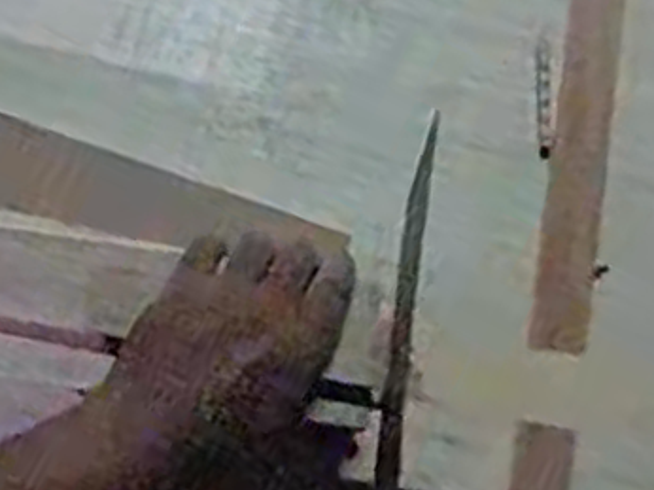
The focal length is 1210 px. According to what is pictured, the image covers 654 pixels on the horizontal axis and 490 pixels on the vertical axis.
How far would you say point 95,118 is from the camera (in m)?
0.727

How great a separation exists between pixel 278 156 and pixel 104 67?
121 millimetres

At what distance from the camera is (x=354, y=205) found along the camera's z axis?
72.9 centimetres

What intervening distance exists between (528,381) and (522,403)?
0.014m

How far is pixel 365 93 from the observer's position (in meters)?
0.745

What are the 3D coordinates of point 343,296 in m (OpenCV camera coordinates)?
(0.008, 0.026, 0.627)

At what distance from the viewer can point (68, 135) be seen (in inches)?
28.23

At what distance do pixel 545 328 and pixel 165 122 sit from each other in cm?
25.7

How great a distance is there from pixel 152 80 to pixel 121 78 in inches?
0.74

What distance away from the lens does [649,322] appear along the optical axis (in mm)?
718

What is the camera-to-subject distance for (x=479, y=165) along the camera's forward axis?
28.90 inches

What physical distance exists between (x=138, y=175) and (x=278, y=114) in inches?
3.71

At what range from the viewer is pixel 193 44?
2.450 ft

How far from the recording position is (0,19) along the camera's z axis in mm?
735

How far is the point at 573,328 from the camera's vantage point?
71.4 cm

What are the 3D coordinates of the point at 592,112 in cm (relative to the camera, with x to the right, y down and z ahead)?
(16.1, -8.1, 74.1)

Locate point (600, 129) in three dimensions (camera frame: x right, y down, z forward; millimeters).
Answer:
(165, -70, 740)

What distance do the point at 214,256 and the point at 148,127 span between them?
0.494 ft
